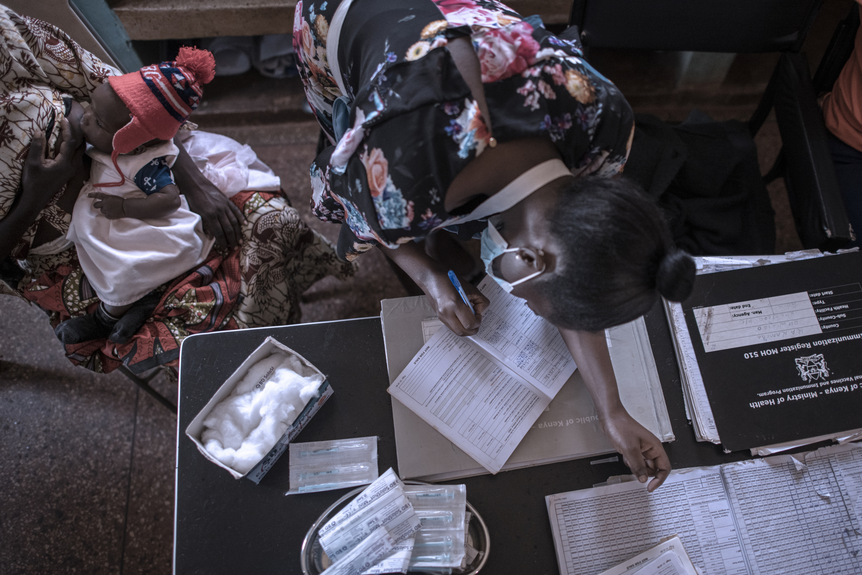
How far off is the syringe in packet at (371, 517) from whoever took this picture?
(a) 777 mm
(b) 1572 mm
(a) 777 mm
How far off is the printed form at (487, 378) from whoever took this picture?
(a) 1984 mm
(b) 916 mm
(b) 916 mm
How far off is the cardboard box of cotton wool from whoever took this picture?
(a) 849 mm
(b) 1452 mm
(a) 849 mm
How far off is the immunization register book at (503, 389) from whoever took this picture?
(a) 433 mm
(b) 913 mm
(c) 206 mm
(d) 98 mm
(b) 913 mm
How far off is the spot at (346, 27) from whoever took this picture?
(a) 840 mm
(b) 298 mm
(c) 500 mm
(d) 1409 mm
(a) 840 mm
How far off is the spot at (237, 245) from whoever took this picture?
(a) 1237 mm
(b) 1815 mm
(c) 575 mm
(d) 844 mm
(a) 1237 mm
